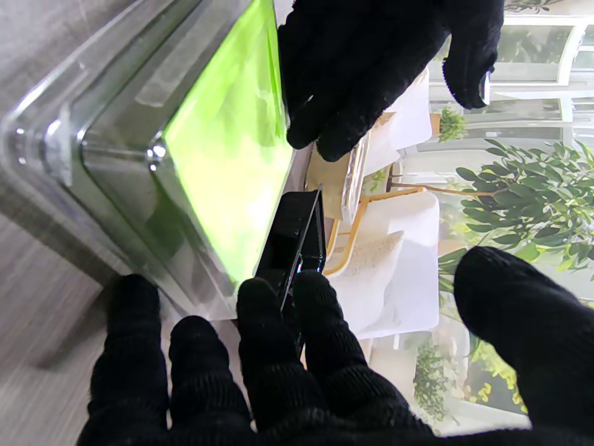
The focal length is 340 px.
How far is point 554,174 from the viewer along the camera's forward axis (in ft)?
2.12

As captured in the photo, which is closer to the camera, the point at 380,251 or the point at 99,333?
the point at 99,333

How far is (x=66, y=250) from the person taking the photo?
11.0 cm

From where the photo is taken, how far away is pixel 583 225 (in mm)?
588

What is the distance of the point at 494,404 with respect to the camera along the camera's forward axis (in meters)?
0.46

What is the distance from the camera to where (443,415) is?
46.7 cm

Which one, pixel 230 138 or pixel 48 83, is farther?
pixel 230 138

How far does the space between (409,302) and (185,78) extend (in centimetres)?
52.7

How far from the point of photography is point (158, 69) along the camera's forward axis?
11.1 centimetres

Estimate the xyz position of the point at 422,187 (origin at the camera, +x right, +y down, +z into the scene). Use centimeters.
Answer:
(24.2, -6.9, 67.4)

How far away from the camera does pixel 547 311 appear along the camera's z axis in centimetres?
6.6

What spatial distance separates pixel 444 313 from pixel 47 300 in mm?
540

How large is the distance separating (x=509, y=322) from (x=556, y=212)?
675 mm

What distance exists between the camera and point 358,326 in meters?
0.56

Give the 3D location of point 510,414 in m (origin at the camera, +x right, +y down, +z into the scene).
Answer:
(0.272, 0.247, 0.453)

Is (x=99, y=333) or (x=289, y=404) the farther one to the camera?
(x=99, y=333)

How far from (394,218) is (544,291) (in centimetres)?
58.3
